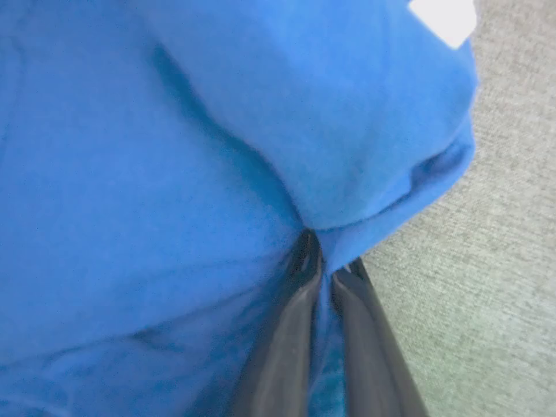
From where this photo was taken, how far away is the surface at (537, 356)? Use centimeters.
Around 8.2 centimeters.

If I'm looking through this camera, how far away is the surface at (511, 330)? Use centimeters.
The camera is 8.3 centimeters from the surface at (511, 330).

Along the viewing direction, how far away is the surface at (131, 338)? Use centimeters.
9.3 centimeters or so.

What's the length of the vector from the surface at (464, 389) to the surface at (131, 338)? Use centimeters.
It's about 10.8 centimeters.

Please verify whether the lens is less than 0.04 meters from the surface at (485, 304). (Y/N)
N

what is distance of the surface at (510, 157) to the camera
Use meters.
Maybe 0.084 meters.

